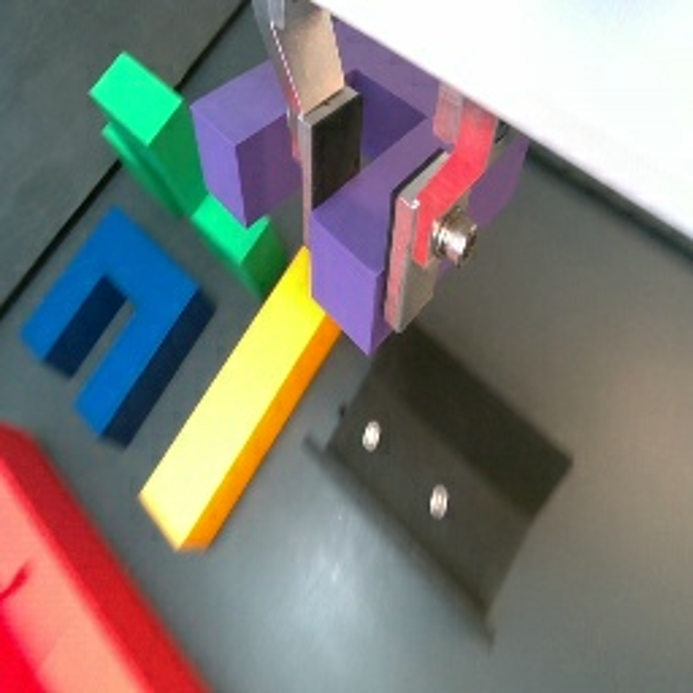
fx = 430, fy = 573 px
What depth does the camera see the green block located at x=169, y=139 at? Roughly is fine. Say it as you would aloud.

two hundred fifty-five millimetres

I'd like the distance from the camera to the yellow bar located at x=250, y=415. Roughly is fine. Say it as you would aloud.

two hundred fifty-eight millimetres

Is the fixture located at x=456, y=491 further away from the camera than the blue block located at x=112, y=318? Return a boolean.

false

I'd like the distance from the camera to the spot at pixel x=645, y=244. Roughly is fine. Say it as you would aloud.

two hundred ninety millimetres

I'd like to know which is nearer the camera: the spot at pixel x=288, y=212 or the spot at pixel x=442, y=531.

the spot at pixel x=442, y=531

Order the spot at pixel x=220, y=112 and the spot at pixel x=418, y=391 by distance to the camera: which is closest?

the spot at pixel x=220, y=112

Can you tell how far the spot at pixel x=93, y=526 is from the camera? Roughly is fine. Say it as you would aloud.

two hundred eighty-nine millimetres

